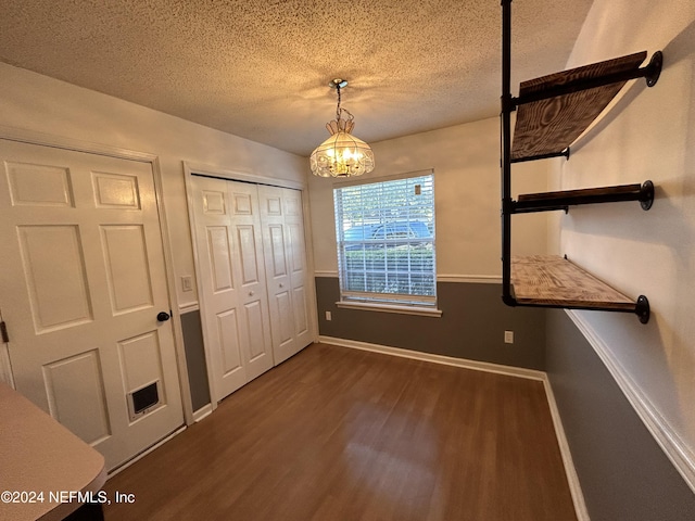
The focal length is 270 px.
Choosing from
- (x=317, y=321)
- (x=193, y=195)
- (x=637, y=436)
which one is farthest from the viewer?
(x=317, y=321)

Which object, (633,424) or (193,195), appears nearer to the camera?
(633,424)

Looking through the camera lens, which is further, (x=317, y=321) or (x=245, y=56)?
(x=317, y=321)

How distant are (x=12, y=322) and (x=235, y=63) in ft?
5.80

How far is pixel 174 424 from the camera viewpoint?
2070mm

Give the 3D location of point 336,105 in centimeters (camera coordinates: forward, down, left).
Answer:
(205, -116, 9)

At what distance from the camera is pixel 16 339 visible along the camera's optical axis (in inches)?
55.1

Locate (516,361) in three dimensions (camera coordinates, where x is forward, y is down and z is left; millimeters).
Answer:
(2543, 946, -1574)

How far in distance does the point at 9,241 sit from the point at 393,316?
2.90 metres

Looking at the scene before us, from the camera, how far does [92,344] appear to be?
1.67 m

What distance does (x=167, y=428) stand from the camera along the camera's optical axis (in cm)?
203

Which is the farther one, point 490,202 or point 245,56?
point 490,202

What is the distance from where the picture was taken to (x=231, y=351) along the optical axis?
8.35 ft

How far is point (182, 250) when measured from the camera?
2139mm

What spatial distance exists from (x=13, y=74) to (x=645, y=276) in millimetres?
2769

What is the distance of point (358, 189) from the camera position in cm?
316

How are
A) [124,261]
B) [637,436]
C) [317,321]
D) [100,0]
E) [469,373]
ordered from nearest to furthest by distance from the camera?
[637,436] → [100,0] → [124,261] → [469,373] → [317,321]

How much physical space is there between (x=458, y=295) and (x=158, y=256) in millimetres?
2630

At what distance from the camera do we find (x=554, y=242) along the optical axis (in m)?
2.08

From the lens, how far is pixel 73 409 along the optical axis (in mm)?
1584

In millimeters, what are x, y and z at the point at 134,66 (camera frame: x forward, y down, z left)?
(1462, -1038, 1143)

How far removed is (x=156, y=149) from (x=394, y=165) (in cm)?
210

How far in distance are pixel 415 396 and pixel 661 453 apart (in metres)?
1.85
